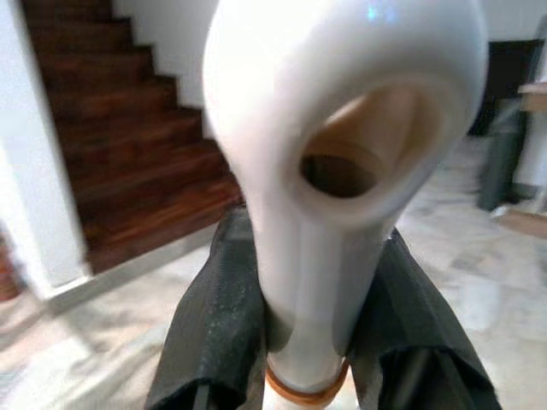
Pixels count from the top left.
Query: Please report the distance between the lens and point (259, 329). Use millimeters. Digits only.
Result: 60
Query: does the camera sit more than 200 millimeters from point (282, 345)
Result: nope
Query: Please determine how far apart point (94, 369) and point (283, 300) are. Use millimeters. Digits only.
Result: 1156
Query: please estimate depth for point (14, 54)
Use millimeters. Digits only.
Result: 917
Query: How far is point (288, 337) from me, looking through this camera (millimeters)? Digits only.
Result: 68
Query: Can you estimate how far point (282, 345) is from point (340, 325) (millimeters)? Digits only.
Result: 14
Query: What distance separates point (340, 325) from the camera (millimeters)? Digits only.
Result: 65
